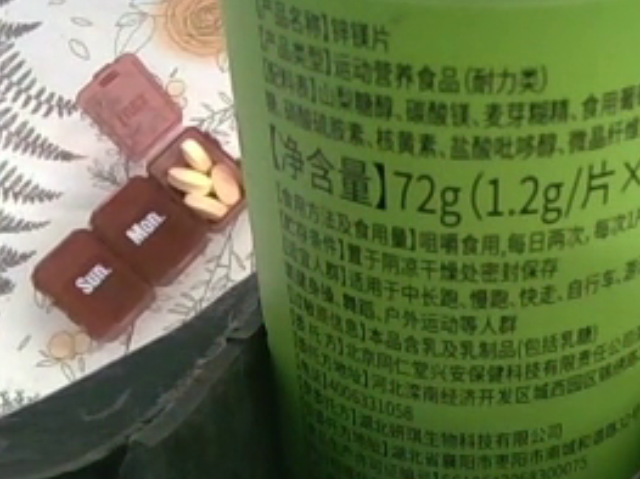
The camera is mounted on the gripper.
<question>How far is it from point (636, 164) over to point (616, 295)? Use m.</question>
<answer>Roughly 0.014 m.</answer>
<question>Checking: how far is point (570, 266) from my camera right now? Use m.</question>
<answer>Roughly 0.082 m.</answer>
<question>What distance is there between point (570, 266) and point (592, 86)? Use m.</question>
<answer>Roughly 0.018 m.</answer>
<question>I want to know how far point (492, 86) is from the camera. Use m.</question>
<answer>Roughly 0.072 m.</answer>
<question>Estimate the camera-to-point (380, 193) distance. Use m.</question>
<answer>Roughly 0.081 m.</answer>
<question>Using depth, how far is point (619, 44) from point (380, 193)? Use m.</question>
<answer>Roughly 0.023 m.</answer>
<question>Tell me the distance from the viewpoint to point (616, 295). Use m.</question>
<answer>Roughly 0.087 m.</answer>
